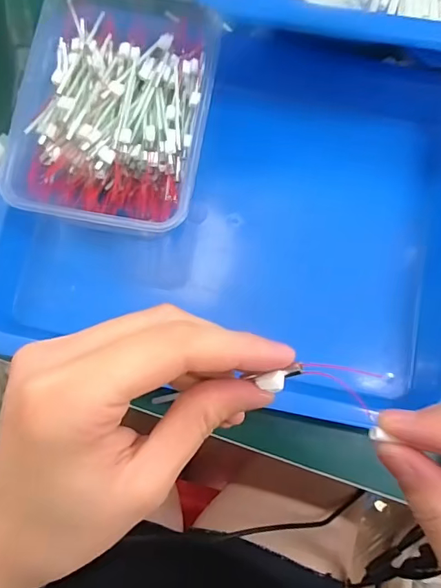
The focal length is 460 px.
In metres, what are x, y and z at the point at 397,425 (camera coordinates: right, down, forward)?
(0.059, 0.045, 0.153)

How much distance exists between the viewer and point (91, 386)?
0.128m

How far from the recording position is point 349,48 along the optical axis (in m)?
0.389

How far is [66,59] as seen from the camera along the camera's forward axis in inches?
12.53

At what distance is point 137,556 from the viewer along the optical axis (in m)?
0.401

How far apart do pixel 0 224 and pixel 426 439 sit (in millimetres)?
284

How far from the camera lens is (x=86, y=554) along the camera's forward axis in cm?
15.0

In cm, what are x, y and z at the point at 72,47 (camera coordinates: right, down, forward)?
(-9.8, -16.0, 31.8)

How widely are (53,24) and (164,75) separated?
0.079 m

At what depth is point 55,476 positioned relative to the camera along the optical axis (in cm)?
12.9

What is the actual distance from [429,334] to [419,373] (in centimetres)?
2.8

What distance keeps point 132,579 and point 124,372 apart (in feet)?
1.162

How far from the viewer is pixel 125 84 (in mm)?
314

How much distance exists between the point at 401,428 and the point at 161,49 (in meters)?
0.280

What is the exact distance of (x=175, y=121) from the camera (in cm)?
31.3

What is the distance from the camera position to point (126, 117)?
0.308 metres

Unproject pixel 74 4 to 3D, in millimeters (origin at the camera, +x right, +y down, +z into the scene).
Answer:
(-98, -189, 323)
